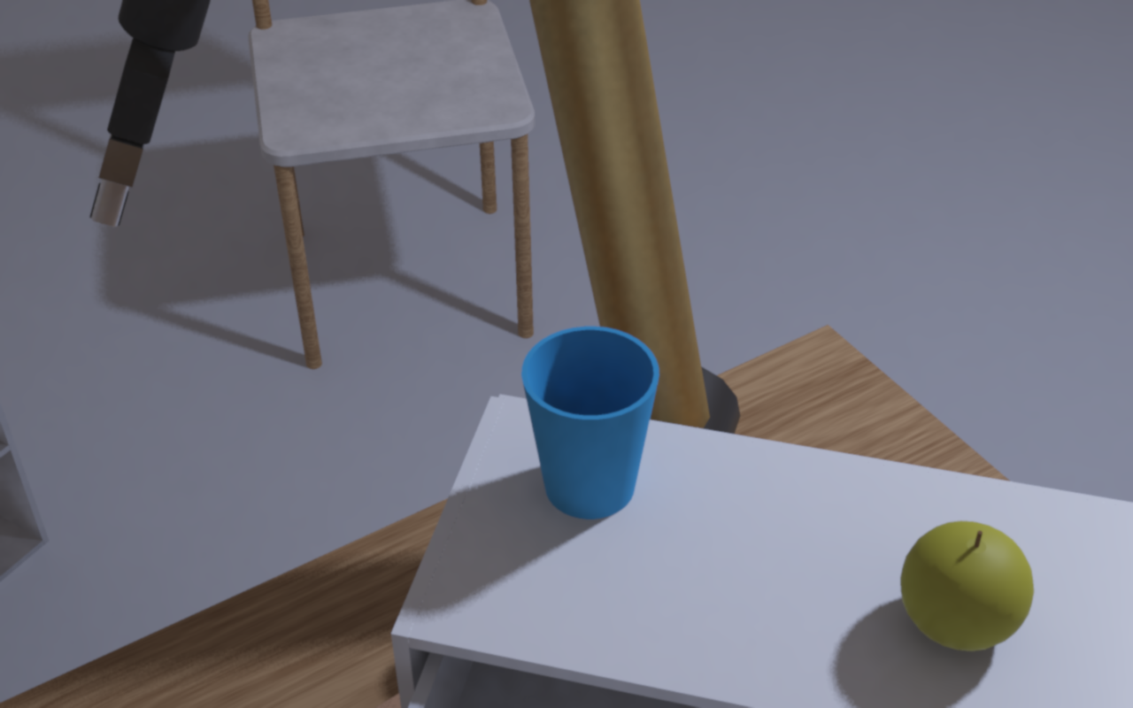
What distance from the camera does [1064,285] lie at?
2864mm

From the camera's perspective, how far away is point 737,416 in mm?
1387

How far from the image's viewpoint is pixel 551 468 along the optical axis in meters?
0.847

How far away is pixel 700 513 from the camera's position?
871 millimetres

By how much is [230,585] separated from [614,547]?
1.609 meters

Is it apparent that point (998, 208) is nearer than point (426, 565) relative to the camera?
No

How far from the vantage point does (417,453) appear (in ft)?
8.380

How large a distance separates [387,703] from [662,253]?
0.432m

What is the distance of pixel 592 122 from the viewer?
1119mm

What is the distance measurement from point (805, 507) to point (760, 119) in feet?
8.179

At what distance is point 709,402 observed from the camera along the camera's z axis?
4.424 feet

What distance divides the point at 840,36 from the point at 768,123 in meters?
0.405

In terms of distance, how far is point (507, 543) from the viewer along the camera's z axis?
2.808 ft

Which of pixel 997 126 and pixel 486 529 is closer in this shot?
pixel 486 529

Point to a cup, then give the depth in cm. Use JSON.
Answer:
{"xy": [589, 446], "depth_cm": 81.8}

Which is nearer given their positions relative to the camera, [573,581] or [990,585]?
[990,585]

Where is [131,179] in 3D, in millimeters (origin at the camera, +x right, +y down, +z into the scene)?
(-362, -146, 1285)

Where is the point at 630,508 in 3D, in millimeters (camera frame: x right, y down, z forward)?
(36, 88, 875)
